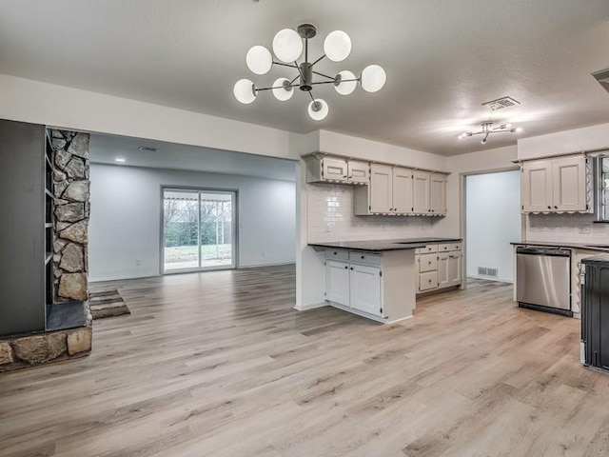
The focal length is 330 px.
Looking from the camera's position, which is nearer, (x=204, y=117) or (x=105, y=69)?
(x=105, y=69)

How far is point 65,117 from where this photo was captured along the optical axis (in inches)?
120

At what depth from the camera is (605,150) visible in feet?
13.6

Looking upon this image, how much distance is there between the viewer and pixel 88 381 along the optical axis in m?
2.53

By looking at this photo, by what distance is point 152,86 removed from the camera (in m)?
3.03

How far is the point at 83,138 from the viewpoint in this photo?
3.70 m

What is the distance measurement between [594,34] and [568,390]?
2.44 metres

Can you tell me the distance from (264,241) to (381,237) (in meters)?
4.40

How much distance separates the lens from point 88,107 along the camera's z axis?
315cm

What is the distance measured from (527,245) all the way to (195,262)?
6872mm

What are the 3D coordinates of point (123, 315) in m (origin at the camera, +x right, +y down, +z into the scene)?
(-2.40, 1.15, 4.32)

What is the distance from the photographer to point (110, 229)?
23.2 feet

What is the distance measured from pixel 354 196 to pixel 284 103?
2.18 meters

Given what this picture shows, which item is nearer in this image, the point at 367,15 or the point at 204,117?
the point at 367,15

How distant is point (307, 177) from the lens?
4617 mm

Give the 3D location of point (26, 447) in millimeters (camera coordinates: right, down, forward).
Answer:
(-1510, 1190, 1775)

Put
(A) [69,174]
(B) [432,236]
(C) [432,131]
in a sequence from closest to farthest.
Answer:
(A) [69,174] < (C) [432,131] < (B) [432,236]

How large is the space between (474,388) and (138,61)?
11.6 ft

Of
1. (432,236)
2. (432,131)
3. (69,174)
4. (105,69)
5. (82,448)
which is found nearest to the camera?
(82,448)

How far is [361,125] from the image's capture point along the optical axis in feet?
13.9

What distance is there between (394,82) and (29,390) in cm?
379

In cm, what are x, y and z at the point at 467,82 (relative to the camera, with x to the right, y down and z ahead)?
(146, -131, 294)

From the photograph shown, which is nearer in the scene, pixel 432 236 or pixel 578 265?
pixel 578 265
